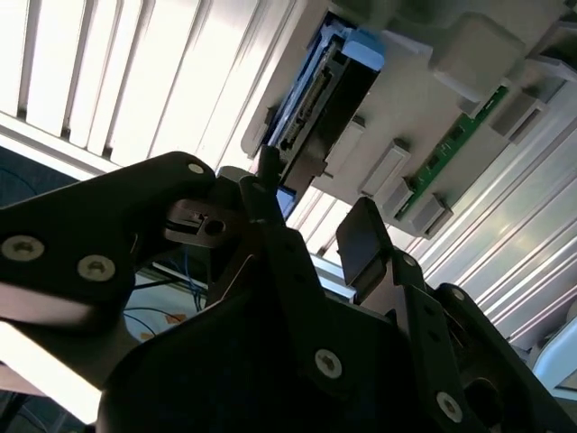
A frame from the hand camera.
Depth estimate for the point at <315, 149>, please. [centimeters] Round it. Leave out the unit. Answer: 17
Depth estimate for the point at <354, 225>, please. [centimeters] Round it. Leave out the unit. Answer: 15
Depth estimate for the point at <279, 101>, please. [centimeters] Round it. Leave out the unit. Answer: 30
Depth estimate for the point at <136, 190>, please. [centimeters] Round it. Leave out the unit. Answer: 9
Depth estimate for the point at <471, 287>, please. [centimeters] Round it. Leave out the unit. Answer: 41
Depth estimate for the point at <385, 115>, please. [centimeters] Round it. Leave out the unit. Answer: 30
